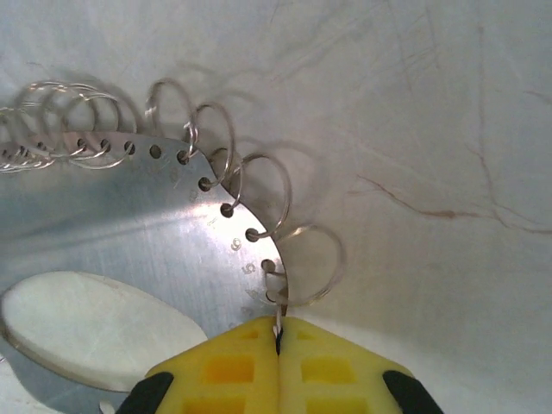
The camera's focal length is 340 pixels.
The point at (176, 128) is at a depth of 4.0 in.
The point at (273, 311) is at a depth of 4.2 in.
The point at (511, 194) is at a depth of 3.0 in.
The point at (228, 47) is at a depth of 3.5 in.
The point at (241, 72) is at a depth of 3.5 in.
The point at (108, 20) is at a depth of 3.9 in.
